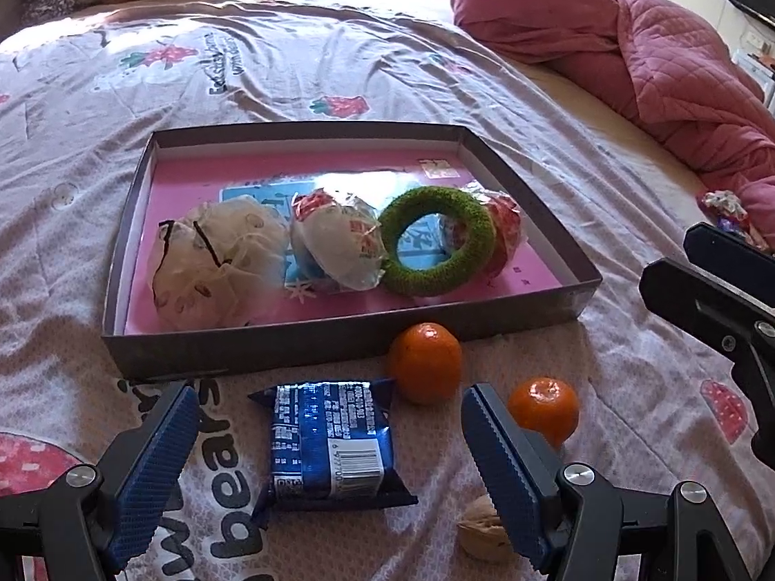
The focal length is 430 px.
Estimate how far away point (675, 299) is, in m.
0.104
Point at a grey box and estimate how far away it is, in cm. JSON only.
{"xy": [251, 349], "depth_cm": 20.3}
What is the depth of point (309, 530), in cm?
15.8
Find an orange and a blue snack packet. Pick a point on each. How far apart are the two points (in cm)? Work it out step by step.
Orange: at (423, 358), depth ≈ 19.5 cm
Blue snack packet: at (331, 430), depth ≈ 16.9 cm
Offset in the image plane ≈ 5.0 cm
Depth offset = 19.5 − 16.9 = 2.6 cm
Distance = √(offset in the image plane² + depth offset²) = √(5.0² + 2.6²) = 5.6 cm
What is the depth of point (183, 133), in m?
0.342
